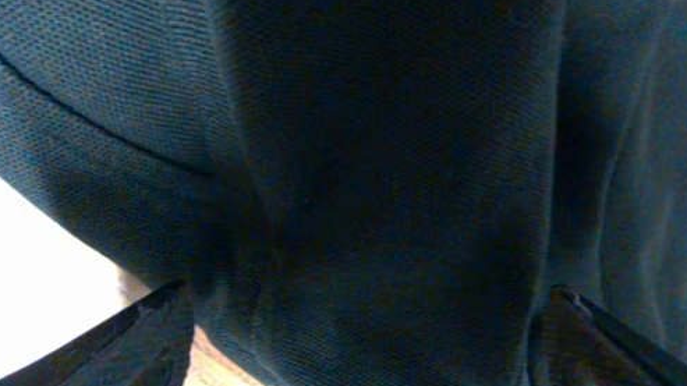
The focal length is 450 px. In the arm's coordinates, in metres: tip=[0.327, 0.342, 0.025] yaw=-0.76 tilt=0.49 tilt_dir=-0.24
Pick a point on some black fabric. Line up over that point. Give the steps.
Black fabric: at (379, 116)
Spot straight below the gripper: (367, 320)
Gap right in the picture ≈ 0.000 m
Gap up in the picture ≈ 0.043 m
Picture right, in the arm's axes = (cos(yaw), sin(yaw)) = (cos(-0.76), sin(-0.76)) = (0.725, -0.689)
Picture up, in the arm's axes = (-sin(yaw), cos(yaw)) = (0.689, 0.725)
Move = gap right × picture right + gap up × picture up = 0.000 × (0.725, -0.689) + 0.043 × (0.689, 0.725) = (0.030, 0.031) m
Goal = tip + move = (0.327, 0.342) + (0.030, 0.031) = (0.357, 0.373) m
Distance to move = √(0.030² + 0.031²) = 0.043 m
Already lined up (within 0.02 m)? 0.043 ≥ 0.02, so no
